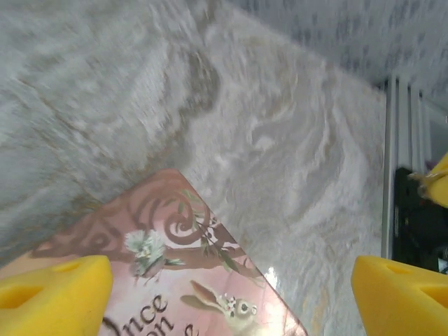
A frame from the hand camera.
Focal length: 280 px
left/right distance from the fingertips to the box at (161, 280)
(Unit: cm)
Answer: left: 4.7
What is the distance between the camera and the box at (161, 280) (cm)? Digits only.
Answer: 18.7
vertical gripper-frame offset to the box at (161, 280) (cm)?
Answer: down: 7.8
